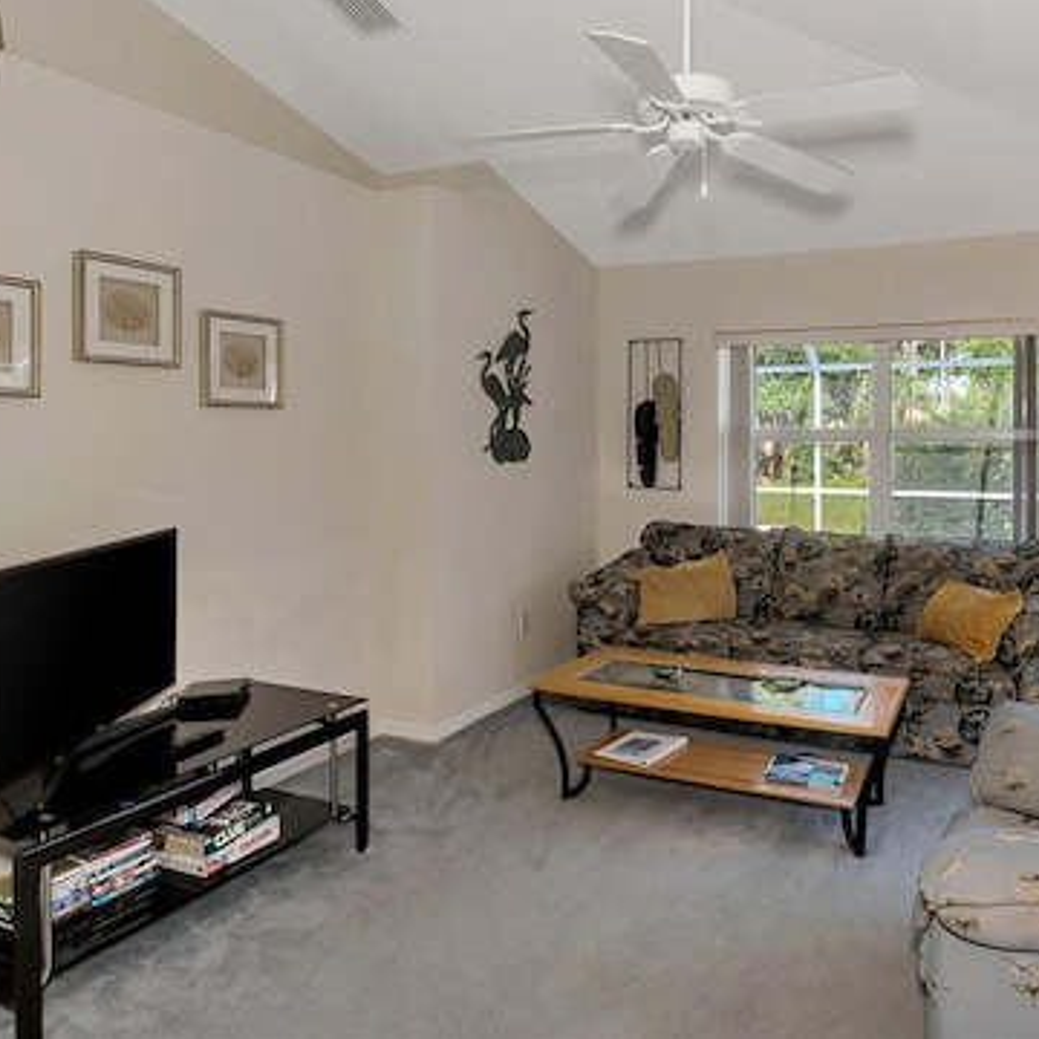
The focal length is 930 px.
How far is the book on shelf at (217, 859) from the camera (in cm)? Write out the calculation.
Edges: (158, 854), (279, 838)
Real span: about 36.2 cm
Span in pixels = sqrt((279 - 158)^2 + (854 - 838)^2) = 122 px
Distance = focal length * real span / span in pixels = 930 * 36.2 / 122 = 276.0 cm
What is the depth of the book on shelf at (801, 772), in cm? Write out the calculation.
Edges: (767, 765), (847, 776)
Real span: about 28.4 cm
Span in pixels = sqrt((847 - 767)^2 + (776 - 765)^2) = 81 px
Distance = focal length * real span / span in pixels = 930 * 28.4 / 81 = 326.1 cm
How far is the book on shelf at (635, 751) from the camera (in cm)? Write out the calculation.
Edges: (595, 755), (688, 740)
Real span: about 35.3 cm
Span in pixels = sqrt((688 - 595)^2 + (755 - 740)^2) = 94 px
Distance = focal length * real span / span in pixels = 930 * 35.3 / 94 = 349.2 cm
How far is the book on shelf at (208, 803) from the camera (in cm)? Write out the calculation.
Edges: (163, 826), (243, 789)
Real span: about 27.7 cm
Span in pixels = sqrt((243 - 163)^2 + (826 - 789)^2) = 88 px
Distance = focal length * real span / span in pixels = 930 * 27.7 / 88 = 292.7 cm
